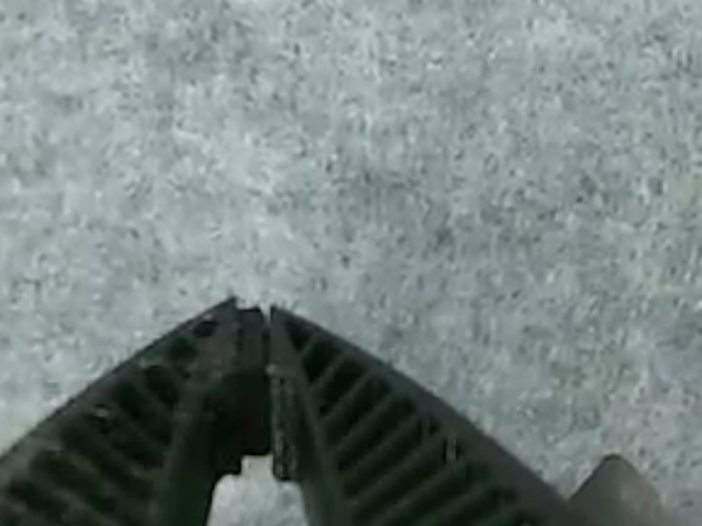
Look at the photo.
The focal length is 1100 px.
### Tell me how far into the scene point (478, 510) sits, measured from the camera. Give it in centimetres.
10 cm.

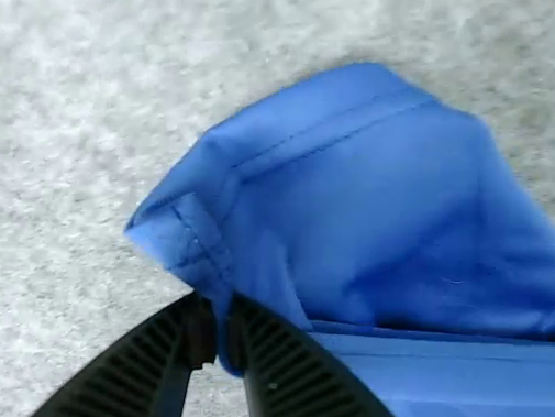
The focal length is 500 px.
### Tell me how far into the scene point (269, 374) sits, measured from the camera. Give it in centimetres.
10 cm.

